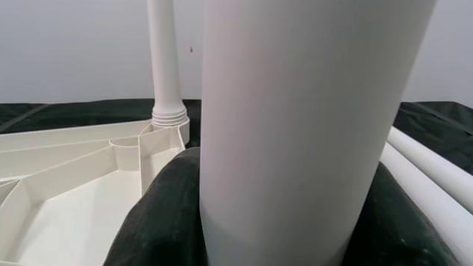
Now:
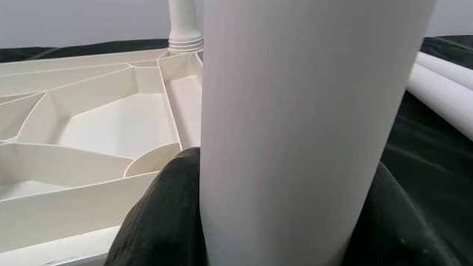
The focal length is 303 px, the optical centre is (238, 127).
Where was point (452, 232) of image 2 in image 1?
out of view
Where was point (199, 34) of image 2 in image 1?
[182, 108]
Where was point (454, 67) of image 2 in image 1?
[428, 152]
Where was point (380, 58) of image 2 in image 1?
out of view
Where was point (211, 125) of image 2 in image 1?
moved
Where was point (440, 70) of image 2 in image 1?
[415, 153]
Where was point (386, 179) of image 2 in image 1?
on the gripper
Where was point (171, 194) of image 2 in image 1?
on the gripper
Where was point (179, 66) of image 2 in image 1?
[161, 139]
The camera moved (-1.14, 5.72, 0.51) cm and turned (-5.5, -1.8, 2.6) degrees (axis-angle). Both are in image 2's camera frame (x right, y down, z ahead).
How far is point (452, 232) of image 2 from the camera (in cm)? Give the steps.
Same point in image 1: out of view, so can't triangulate
Estimated depth ≈ 18.7 cm
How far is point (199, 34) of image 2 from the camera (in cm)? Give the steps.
Same point in image 1: (182, 108)
Lens distortion: small
With the camera's turn undone = (182, 108) rotated by (5.5, 1.8, -2.6) degrees = (190, 81)
Disparity in y = 81 − 34 = 47 px
Pixels from centre = 81 − 127 = -46 px
Depth = (focal length × move down − pixels from centre × move ahead) / disparity = (303 × 5.72 − (-46) × 0.51) / 47 = (1733.16 − (-23.46)) / 47 = 1756.62 / 47 = 37.4 cm
